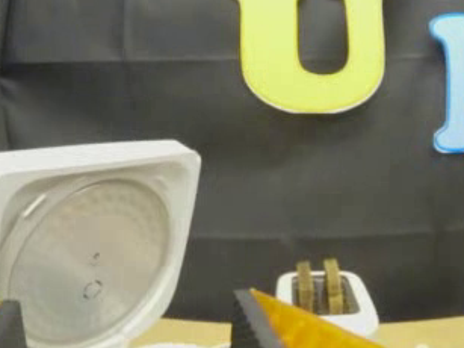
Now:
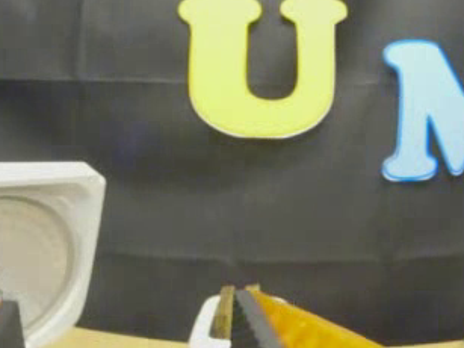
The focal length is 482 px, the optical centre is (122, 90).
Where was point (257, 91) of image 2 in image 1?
[309, 66]
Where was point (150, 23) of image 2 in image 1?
[196, 1]
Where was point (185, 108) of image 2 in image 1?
[237, 85]
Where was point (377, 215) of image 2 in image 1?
[429, 187]
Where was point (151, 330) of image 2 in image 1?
[210, 313]
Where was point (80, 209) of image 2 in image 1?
[178, 189]
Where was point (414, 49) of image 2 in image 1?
[458, 22]
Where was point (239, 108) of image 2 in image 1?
[292, 83]
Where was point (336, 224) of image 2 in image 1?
[390, 198]
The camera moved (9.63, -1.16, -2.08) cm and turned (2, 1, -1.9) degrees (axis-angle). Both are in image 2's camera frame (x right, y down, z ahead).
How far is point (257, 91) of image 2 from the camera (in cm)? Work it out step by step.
Match in image 1: (309, 66)
Lens distortion: too large to triangulate
Depth by eye ≈ 101.7 cm
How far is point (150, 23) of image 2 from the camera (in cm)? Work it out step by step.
Match in image 1: (196, 1)
Lens distortion: too large to triangulate
Depth by eye ≈ 112.0 cm
